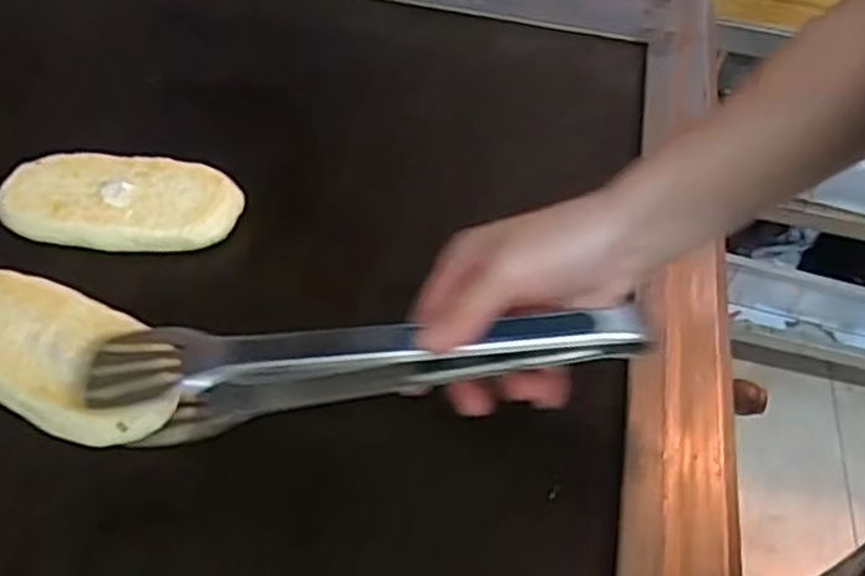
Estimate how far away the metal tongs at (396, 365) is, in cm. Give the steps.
Edge pixels: (82, 379), (642, 351)
Physical size: about 28.4 cm
Apparent size = sqrt((642 - 82)^2 + (379 - 351)^2) = 561 px
Focal length: about 760 px
Distance from the camera = focal length * physical size / apparent size = 760 * 28.4 / 561 = 38.5 cm
